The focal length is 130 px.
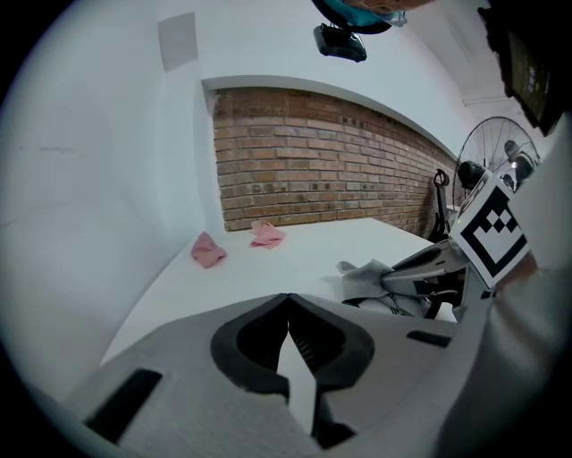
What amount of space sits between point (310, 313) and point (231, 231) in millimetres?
682

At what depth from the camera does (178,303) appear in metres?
0.170

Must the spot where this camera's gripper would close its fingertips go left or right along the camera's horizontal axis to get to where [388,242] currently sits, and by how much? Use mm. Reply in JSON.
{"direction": "right", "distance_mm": 291}

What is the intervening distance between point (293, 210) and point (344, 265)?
0.554 meters

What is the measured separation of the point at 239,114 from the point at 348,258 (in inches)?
30.10

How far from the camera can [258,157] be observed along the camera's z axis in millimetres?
607

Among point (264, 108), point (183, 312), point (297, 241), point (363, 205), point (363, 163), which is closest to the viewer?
point (183, 312)

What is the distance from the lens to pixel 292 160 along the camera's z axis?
2.129 ft

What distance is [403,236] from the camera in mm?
377

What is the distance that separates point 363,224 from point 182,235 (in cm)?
70.8

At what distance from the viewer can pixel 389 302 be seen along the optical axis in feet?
0.492

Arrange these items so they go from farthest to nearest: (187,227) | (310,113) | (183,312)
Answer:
(310,113) → (187,227) → (183,312)

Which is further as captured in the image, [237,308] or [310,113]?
[310,113]

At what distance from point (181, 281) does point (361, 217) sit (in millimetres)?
986

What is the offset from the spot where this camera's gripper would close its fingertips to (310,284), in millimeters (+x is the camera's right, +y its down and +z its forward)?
(32, 40, 108)

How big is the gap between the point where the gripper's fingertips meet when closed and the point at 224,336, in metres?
0.071

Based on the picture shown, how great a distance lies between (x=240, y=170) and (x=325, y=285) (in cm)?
62.1

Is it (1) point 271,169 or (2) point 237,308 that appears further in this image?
(1) point 271,169

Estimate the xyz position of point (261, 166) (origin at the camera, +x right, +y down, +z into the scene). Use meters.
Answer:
(-0.126, -0.313, 0.623)

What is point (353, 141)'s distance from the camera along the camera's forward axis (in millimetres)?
688

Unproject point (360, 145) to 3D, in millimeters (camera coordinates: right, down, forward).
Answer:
(462, -534, 705)

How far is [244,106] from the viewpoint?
20.01 inches

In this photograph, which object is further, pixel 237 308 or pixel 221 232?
pixel 221 232

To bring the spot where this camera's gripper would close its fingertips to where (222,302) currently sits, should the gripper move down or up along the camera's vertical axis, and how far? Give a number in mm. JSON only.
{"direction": "down", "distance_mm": 59}

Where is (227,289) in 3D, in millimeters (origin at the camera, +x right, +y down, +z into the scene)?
(-103, 103, 212)

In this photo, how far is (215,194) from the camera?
23.13 inches

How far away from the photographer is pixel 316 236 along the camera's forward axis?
1.370ft
